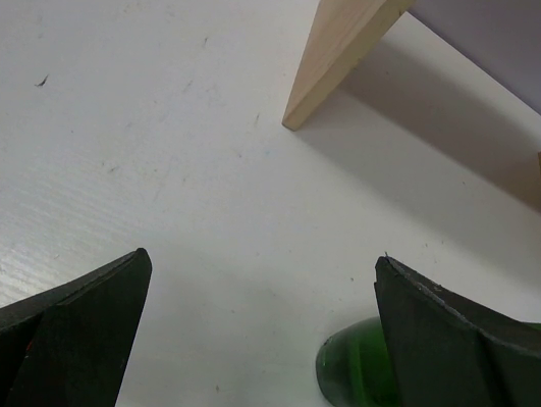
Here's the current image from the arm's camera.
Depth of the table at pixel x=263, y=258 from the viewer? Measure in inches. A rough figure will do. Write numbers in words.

twelve inches

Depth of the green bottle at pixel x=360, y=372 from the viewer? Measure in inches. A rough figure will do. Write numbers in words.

nine inches

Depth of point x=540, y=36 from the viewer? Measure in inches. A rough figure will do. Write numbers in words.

twenty-one inches

